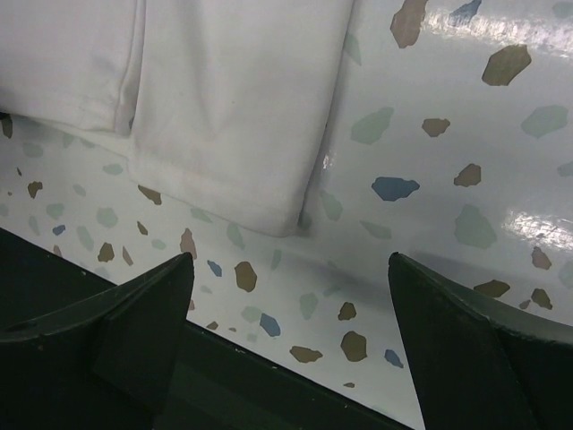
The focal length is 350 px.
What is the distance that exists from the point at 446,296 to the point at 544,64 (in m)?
0.093

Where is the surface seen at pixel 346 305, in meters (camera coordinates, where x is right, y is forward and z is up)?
(0.027, 0.182, -0.044)

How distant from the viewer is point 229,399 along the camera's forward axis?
23.5cm

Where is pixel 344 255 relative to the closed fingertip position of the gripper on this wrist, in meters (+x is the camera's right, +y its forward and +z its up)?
(0.026, 0.025, 0.001)

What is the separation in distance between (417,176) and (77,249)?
23.8cm

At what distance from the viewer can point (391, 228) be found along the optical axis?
0.161 meters

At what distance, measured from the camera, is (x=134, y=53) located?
0.178 meters

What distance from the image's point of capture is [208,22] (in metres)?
0.165

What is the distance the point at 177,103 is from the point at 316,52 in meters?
0.078

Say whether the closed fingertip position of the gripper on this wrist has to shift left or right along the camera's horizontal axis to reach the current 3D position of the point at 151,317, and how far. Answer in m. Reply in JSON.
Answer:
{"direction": "left", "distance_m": 0.041}

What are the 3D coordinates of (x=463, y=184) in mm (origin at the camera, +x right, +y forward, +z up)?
(70, 144, 15)

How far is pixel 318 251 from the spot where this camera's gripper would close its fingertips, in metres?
0.033

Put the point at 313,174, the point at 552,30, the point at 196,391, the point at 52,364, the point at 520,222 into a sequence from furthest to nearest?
1. the point at 196,391
2. the point at 313,174
3. the point at 520,222
4. the point at 552,30
5. the point at 52,364

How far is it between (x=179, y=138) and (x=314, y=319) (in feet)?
0.395

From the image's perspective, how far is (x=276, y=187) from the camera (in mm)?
168

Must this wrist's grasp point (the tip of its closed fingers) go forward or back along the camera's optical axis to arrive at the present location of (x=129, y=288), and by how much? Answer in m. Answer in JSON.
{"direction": "back", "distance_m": 0.046}

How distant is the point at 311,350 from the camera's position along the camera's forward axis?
0.199 metres

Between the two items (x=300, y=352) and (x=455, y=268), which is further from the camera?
(x=300, y=352)

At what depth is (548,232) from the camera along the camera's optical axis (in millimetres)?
137

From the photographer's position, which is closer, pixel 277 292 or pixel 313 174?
pixel 313 174

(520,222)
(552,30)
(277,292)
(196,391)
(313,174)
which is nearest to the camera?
(552,30)

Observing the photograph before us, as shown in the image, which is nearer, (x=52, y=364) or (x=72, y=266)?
(x=52, y=364)

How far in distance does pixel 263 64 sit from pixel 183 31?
0.151 ft

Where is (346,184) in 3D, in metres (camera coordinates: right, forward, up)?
(0.024, 0.163, 0.016)

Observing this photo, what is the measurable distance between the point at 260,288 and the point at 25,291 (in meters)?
0.232

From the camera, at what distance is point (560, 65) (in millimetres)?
121

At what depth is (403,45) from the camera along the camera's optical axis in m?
0.137
